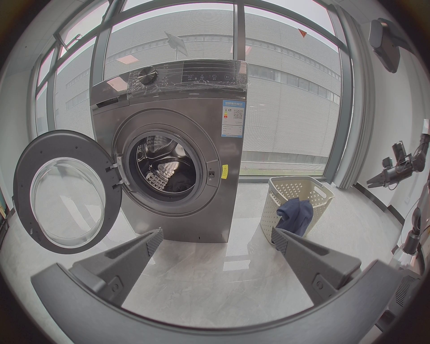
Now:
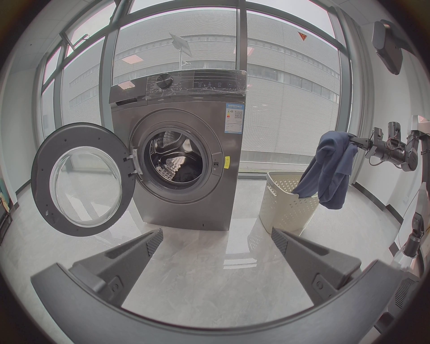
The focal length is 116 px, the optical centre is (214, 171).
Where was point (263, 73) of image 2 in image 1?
[262, 71]
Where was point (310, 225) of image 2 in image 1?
[313, 231]
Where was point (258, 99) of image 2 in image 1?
[257, 99]
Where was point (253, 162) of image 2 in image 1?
[251, 162]
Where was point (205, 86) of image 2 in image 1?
[197, 79]
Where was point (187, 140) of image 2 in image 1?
[179, 145]
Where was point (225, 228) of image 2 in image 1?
[223, 240]
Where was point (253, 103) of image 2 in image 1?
[251, 103]
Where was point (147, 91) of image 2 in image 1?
[129, 88]
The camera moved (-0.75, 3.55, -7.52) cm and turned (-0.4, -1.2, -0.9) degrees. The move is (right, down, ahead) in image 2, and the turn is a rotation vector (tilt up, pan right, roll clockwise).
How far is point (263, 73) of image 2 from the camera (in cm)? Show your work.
Match in image 1: (262, 71)
Lens distortion: too large to triangulate
Depth ≈ 89.5 cm
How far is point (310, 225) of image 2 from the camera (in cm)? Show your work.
Match in image 1: (313, 231)
Lens distortion: too large to triangulate
Depth ≈ 68.4 cm
